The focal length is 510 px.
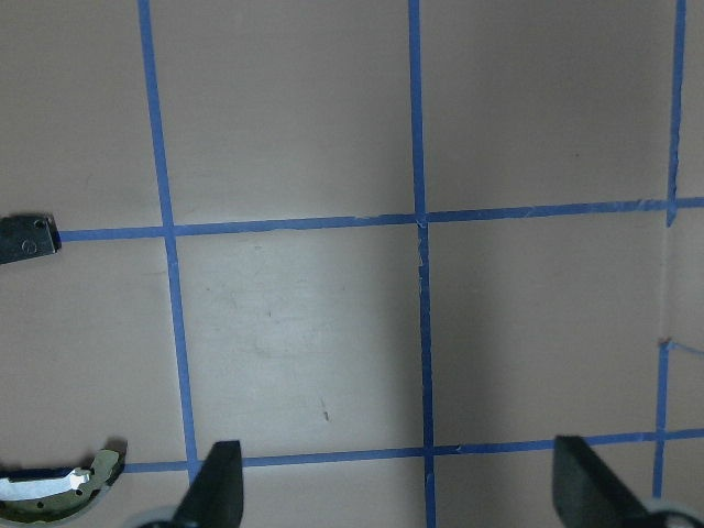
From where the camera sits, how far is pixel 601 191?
1.603ft

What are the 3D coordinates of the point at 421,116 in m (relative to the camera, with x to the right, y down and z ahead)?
(0.060, -0.137, 0.473)

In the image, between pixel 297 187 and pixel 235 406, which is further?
pixel 235 406

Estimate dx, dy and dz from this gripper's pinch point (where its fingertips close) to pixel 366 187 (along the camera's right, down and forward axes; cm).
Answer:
(-0.2, -13.0, 32.2)

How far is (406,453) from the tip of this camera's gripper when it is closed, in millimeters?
392

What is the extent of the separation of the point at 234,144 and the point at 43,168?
0.18 m

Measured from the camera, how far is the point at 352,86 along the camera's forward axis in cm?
46.7

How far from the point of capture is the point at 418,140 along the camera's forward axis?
476mm

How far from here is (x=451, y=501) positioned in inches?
21.06

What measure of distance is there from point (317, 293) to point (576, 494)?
1.249ft

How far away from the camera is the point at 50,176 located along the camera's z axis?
473 millimetres

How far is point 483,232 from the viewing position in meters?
0.49

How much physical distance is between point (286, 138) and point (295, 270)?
125 mm

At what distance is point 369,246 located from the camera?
0.49 m

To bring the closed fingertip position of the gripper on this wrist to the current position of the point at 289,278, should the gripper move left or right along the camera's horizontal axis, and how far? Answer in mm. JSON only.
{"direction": "left", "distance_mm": 77}

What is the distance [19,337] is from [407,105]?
0.44 m

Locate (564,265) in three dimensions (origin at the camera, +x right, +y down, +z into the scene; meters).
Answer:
(0.204, 0.003, 0.499)

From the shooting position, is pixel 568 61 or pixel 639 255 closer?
pixel 568 61

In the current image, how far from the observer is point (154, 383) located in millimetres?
507

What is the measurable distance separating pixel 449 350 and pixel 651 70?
32.5cm

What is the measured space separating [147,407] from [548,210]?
1.446 ft

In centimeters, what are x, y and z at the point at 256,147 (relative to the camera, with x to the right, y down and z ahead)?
(-9.3, -10.7, 47.4)

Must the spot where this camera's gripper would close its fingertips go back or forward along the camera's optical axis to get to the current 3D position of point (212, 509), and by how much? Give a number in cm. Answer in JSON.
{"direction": "back", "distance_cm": 4.4}

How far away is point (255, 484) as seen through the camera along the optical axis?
1.728ft

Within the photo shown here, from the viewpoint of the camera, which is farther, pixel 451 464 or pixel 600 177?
pixel 451 464
